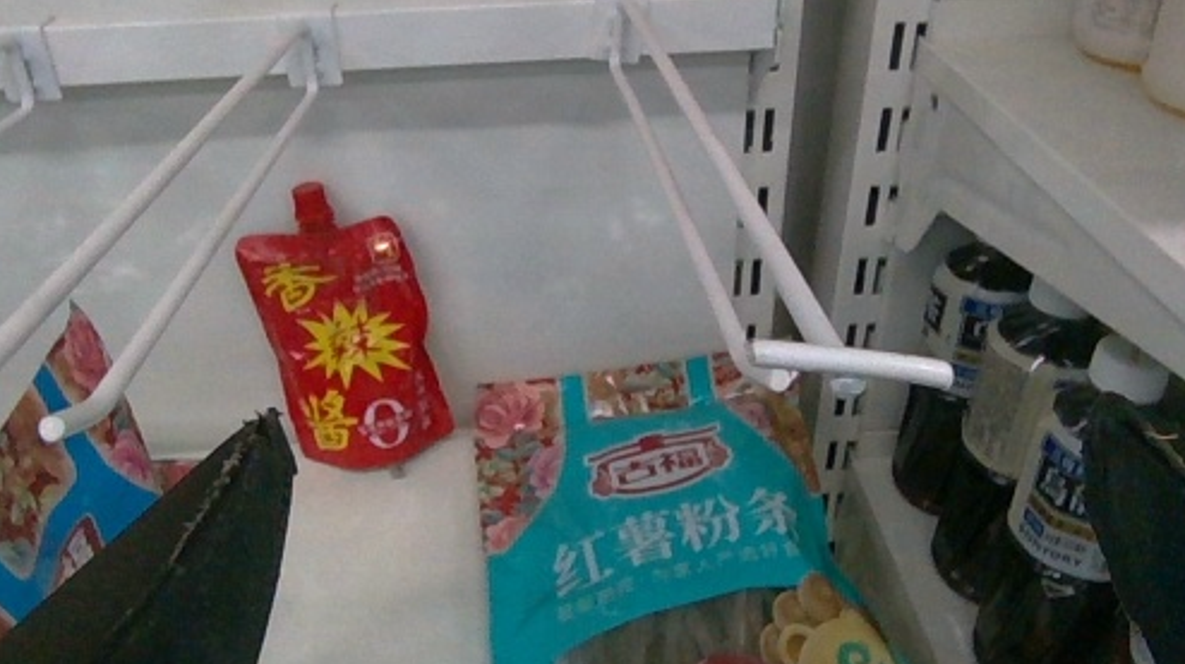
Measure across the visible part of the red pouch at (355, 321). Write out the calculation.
Real span: about 8.6 cm
Edges: (274, 349), (422, 299)
Apparent span = sqrt((422 - 274)^2 + (349 - 299)^2) = 156 px
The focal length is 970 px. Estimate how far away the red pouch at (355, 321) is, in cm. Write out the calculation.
Depth = focal length * real span / apparent span = 970 * 8.6 / 156 = 53.5 cm
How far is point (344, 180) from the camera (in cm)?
50.6
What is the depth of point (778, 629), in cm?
41.4
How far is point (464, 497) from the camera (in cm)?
55.0
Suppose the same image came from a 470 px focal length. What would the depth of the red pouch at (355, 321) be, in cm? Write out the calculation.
Depth = focal length * real span / apparent span = 470 * 8.6 / 156 = 25.9 cm
